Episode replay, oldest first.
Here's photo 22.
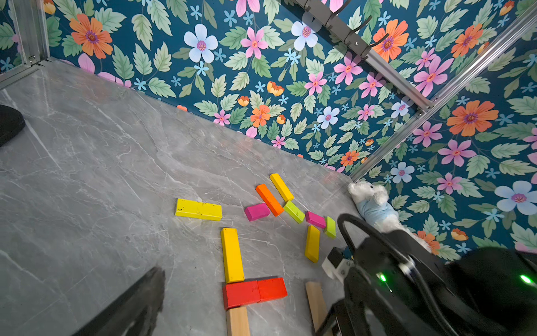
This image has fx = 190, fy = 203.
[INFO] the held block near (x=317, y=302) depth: 36 cm
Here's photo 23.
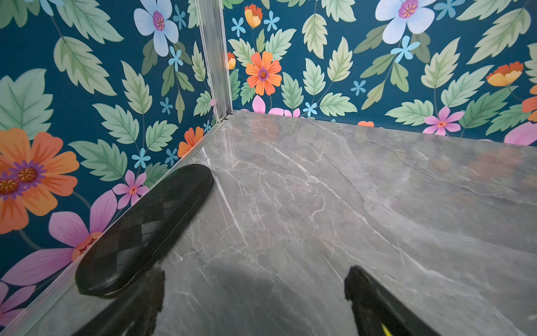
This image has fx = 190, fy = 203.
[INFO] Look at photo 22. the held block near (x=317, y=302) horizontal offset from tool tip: Right by 11 cm
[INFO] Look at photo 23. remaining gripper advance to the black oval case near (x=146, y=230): 7 cm
